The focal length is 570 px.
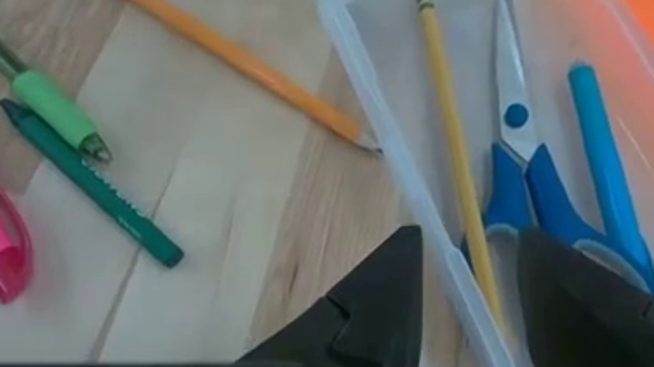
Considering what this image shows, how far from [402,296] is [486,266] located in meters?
0.14

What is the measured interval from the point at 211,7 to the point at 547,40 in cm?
16.1

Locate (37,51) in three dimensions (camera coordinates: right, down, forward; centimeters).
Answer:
(-11.1, -5.2, 23.6)

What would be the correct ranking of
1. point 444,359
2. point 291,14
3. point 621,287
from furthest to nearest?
point 291,14 → point 444,359 → point 621,287

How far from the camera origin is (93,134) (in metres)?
0.22

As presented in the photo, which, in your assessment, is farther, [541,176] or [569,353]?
[541,176]

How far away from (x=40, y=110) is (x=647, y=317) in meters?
0.21

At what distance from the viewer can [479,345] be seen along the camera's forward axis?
0.20 meters

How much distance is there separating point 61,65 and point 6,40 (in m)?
0.02

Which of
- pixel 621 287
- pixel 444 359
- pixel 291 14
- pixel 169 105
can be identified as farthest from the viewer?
pixel 291 14

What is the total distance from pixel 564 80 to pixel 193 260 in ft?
0.61

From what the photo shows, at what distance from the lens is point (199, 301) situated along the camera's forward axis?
208mm

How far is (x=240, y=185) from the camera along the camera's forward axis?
227mm

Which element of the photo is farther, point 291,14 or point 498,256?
point 291,14

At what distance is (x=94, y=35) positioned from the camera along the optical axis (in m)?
0.24

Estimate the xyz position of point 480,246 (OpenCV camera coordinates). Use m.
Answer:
(0.058, 0.024, 0.210)

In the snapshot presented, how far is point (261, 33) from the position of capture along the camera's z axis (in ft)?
0.83

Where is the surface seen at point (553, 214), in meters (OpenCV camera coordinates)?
(0.092, 0.013, 0.220)

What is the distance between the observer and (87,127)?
0.711 ft

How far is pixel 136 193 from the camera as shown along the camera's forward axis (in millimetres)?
220

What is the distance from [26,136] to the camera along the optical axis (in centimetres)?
21.8

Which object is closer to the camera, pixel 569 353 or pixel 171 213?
pixel 569 353

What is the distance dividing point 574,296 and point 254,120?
0.593ft
